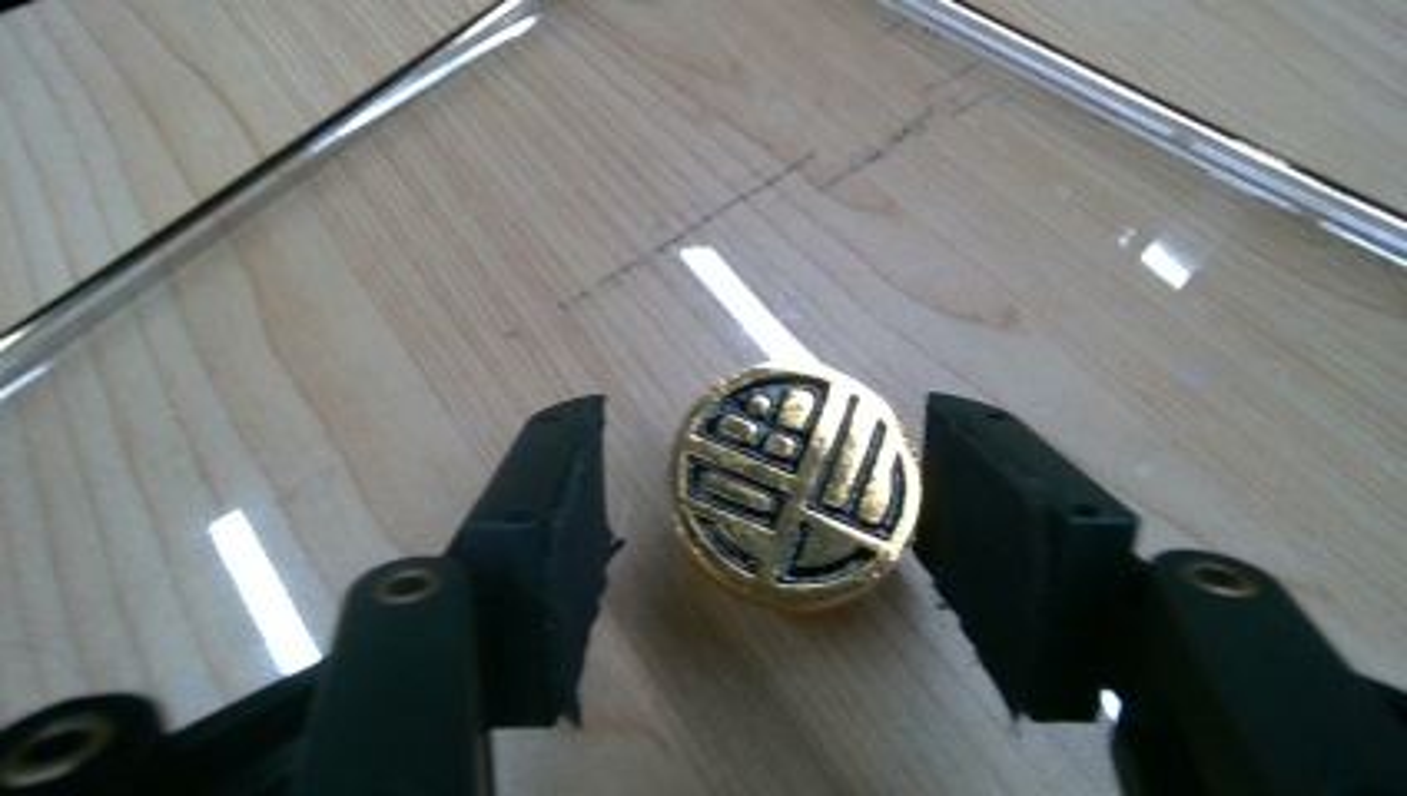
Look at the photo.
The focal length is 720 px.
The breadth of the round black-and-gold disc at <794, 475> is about 3 cm.
